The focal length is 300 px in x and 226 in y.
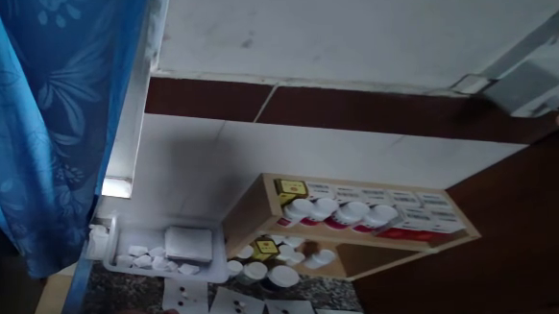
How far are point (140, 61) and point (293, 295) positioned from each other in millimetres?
713

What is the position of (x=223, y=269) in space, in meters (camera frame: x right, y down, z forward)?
(-0.092, 0.315, 0.665)

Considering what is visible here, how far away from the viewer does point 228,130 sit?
0.52m

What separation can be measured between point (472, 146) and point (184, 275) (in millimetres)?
546

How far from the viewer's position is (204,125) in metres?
0.50

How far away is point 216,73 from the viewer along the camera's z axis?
0.44m

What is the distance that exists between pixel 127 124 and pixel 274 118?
0.26 metres

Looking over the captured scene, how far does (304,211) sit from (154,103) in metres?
0.34

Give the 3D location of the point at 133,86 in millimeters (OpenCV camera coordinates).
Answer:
(-219, -167, 497)

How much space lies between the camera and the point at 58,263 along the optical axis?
70.3 centimetres

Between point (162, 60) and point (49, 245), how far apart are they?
625mm

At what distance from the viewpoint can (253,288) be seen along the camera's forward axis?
2.330 ft

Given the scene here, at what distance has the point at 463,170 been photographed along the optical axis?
0.69m

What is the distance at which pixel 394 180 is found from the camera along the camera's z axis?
692 millimetres

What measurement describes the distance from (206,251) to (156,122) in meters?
0.43

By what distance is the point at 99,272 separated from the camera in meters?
0.57

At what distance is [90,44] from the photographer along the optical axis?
0.790ft

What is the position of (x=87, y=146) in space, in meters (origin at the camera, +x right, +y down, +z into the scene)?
(-0.223, -0.028, 0.347)
